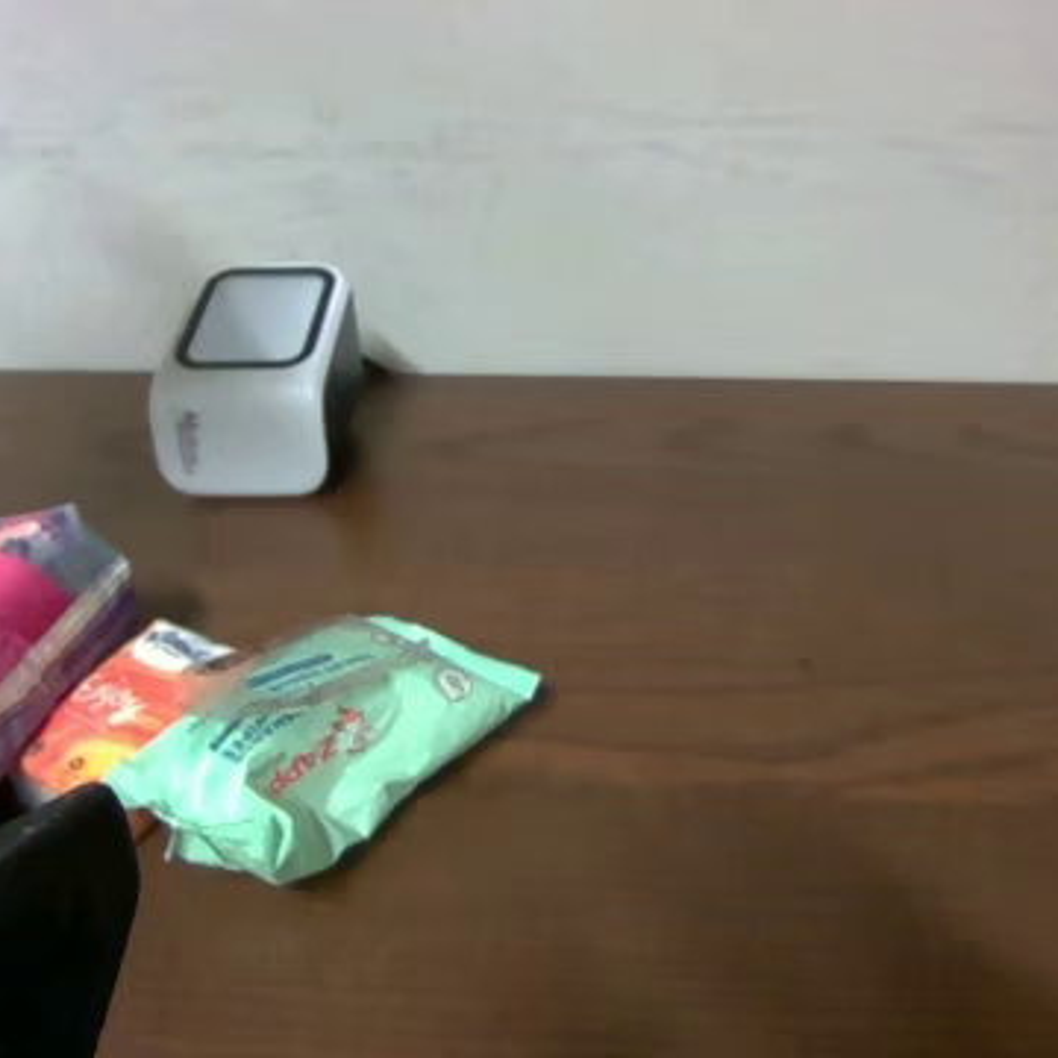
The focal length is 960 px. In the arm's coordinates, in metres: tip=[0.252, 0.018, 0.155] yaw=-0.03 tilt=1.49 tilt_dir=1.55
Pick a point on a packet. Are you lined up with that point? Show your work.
Packet: pixel (124, 703)
Going straight down, the gripper lands: below the image
Gap right in the image ≈ -0.164 m
Gap up in the image ≈ 0.180 m
Image right, in the arm's axes = (cos(yaw), sin(yaw)) = (cos(-0.03), sin(-0.03)) = (1.000, -0.030)
Image up, in the arm's axes = (-sin(yaw), cos(yaw)) = (0.030, 1.000)
Move = gap right · image right + gap up · image up = -0.164 · (1.000, -0.030) + 0.180 · (0.030, 1.000) = (-0.159, 0.185) m
New position = tip + move = (0.252, 0.018) + (-0.159, 0.185) = (0.093, 0.203) m
Distance to move = √((-0.159)² + 0.185²) = 0.244 m
Lined up (within 0.02 m)? 0.244 ≥ 0.02, so no
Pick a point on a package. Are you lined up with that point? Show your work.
Package: pixel (274, 777)
Going straight down, the gripper lands: below the image
Gap right in the image ≈ -0.101 m
Gap up in the image ≈ 0.142 m
Image right, in the arm's axes = (cos(yaw), sin(yaw)) = (cos(-0.03), sin(-0.03)) = (1.000, -0.030)
Image up, in the arm's axes = (-sin(yaw), cos(yaw)) = (0.030, 1.000)
Move = gap right · image right + gap up · image up = -0.101 · (1.000, -0.030) + 0.142 · (0.030, 1.000) = (-0.097, 0.145) m
New position = tip + move = (0.252, 0.018) + (-0.097, 0.145) = (0.155, 0.163) m
Distance to move = √((-0.097)² + 0.145²) = 0.174 m
Lined up (within 0.02 m)? 0.174 ≥ 0.02, so no
